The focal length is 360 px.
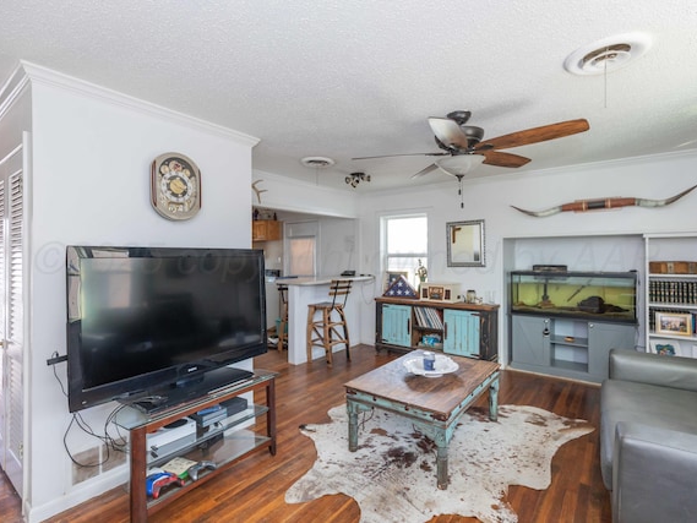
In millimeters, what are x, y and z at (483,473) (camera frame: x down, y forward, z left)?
(1348, 2321, -857)

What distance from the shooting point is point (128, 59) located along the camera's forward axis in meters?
1.80

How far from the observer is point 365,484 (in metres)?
2.21

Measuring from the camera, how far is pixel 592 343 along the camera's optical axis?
3.98 m

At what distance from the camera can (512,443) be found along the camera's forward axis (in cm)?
268

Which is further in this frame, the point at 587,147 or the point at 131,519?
the point at 587,147

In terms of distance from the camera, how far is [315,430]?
291 cm

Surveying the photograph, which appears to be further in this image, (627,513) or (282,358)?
(282,358)

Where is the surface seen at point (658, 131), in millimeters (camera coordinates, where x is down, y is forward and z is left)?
(-1036, 2921, -2474)

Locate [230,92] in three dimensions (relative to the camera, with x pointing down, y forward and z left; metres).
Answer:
(-1.01, 2.18, 0.70)

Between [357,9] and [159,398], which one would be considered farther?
[159,398]

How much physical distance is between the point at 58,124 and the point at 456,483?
3067 mm

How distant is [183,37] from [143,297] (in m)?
1.33

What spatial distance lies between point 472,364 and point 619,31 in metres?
2.43

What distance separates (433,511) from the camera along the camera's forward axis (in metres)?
1.98

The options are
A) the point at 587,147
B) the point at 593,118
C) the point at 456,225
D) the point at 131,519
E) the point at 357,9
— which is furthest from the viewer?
the point at 456,225

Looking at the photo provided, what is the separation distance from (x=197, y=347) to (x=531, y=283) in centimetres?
392

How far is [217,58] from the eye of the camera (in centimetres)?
180

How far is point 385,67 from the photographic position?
6.20ft

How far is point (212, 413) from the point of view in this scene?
2.30 m

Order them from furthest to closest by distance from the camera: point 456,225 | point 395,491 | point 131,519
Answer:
point 456,225 > point 395,491 > point 131,519

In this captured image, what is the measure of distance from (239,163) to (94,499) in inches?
94.3

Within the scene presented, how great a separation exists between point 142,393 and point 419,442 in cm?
191
